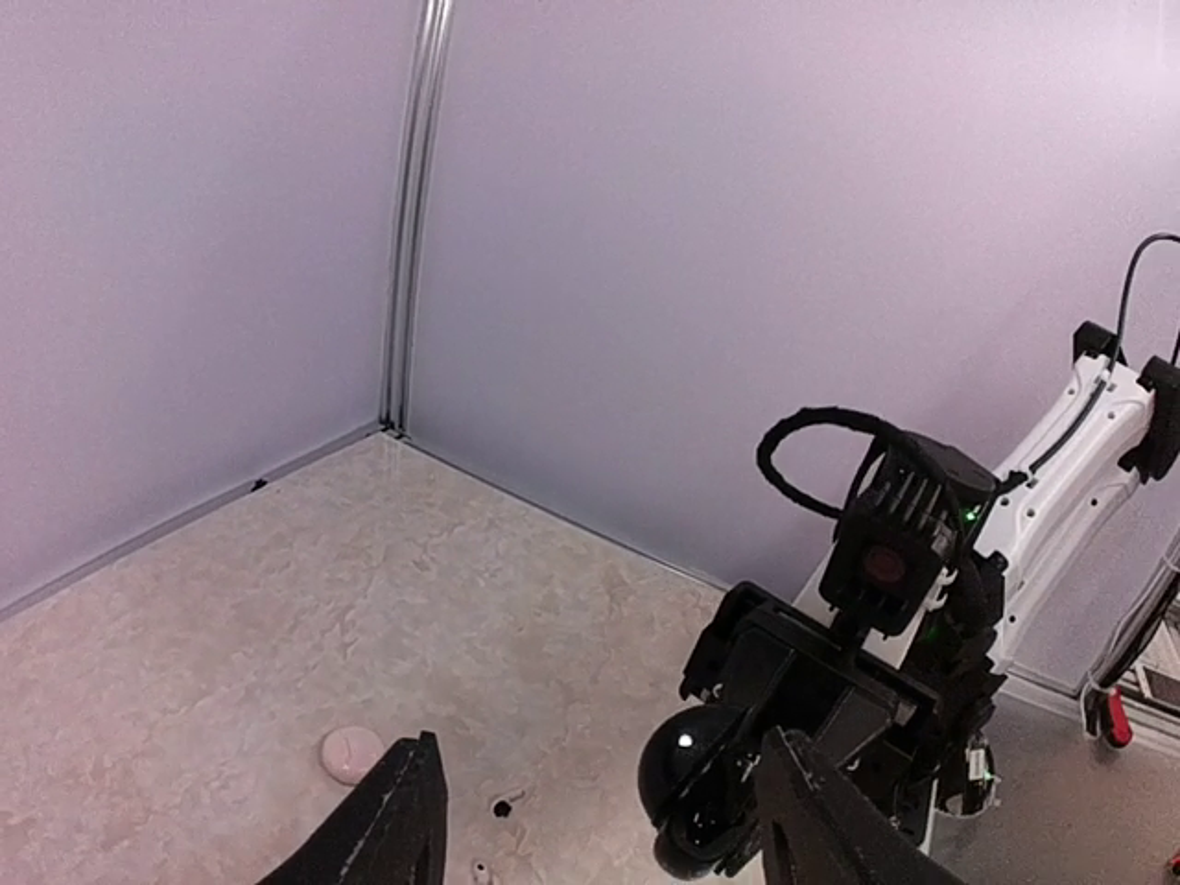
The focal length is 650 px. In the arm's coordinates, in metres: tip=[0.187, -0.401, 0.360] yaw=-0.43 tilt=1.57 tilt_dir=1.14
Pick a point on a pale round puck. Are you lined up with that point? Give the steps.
Pale round puck: pixel (351, 751)
Where the gripper would land, going straight down: below the picture
Error right in the picture ≈ -0.124 m
Error up in the picture ≈ 0.217 m
Picture right, in the arm's axes = (cos(yaw), sin(yaw)) = (cos(-0.43), sin(-0.43)) = (0.909, -0.417)
Picture up, in the arm's axes = (-sin(yaw), cos(yaw)) = (0.417, 0.909)
Move = error right × picture right + error up × picture up = -0.124 × (0.909, -0.417) + 0.217 × (0.417, 0.909) = (-0.022, 0.249) m
Goal = tip + move = (0.187, -0.401) + (-0.022, 0.249) = (0.165, -0.152) m
Length of the move = √((-0.022)² + 0.249²) = 0.250 m
Lined up (within 0.02 m)? 0.250 ≥ 0.02, so no
